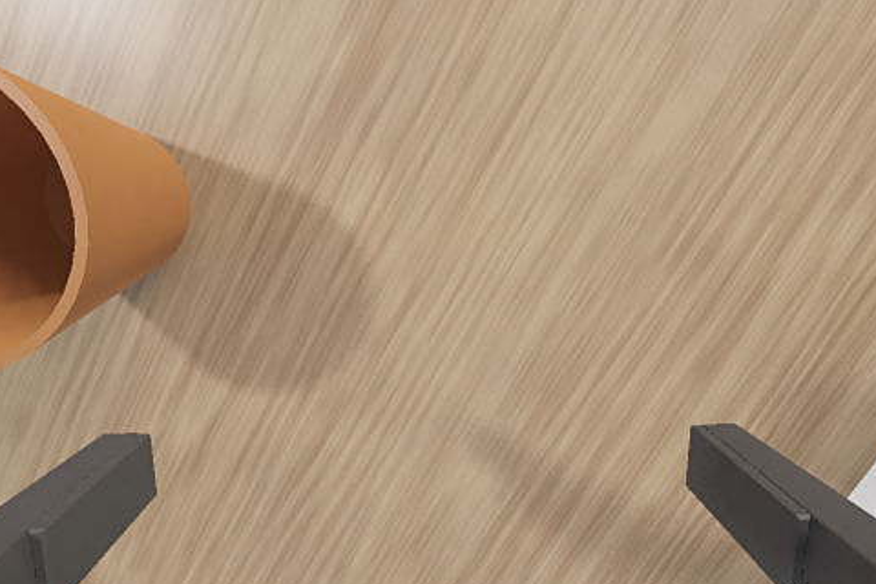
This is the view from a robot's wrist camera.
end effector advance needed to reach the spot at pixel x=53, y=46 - 10.8 cm
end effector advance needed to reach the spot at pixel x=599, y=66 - 10.4 cm
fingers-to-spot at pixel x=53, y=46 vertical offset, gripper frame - 10.4 cm up
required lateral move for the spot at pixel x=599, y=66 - Right
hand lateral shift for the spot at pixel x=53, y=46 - 13.3 cm left
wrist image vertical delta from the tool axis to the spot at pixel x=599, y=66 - 9.7 cm up
